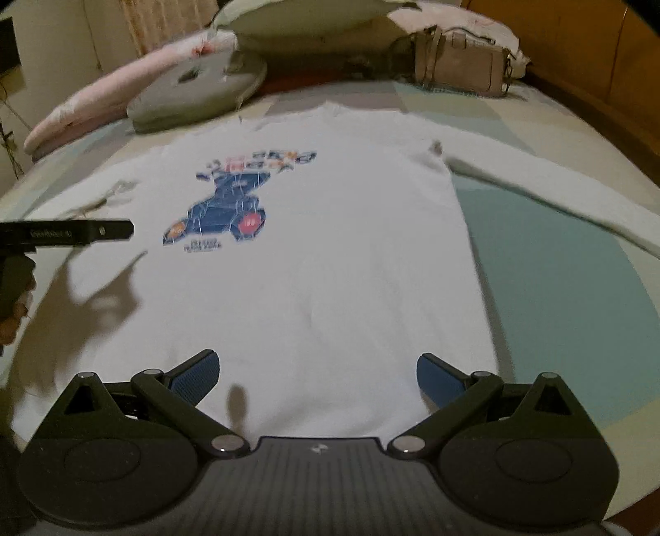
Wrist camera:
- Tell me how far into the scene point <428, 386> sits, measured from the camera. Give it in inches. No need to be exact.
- 5 in
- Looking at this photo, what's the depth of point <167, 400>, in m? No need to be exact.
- 0.07 m
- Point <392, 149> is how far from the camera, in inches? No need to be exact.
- 12 in
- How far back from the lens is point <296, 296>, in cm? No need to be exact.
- 20 cm
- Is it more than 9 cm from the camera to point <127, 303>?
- yes
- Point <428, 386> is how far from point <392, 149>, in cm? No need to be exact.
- 28 cm
